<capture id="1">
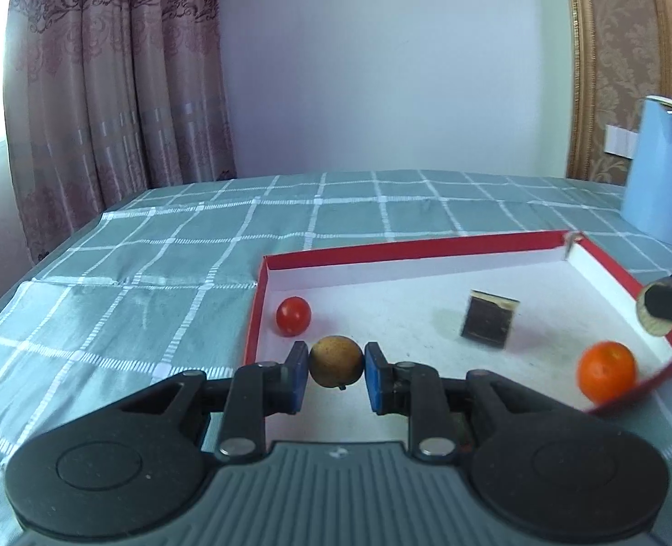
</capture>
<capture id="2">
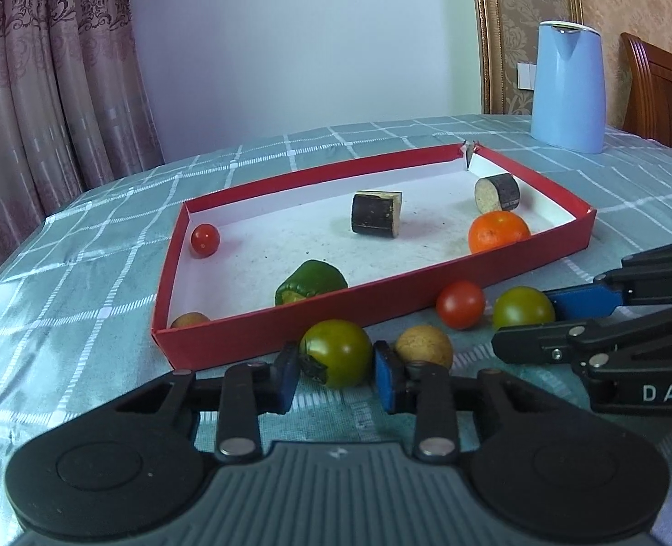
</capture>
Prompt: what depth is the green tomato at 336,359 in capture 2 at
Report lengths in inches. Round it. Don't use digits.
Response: six inches

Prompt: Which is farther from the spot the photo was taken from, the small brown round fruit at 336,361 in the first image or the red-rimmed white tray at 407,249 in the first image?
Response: the red-rimmed white tray

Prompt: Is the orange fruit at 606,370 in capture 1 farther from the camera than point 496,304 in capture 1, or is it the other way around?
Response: point 496,304 in capture 1

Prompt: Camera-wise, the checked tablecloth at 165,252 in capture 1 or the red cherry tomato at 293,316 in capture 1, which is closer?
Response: the red cherry tomato

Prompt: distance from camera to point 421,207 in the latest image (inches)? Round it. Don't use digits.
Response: twelve inches

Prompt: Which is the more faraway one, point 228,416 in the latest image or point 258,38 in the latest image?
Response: point 258,38 in the latest image

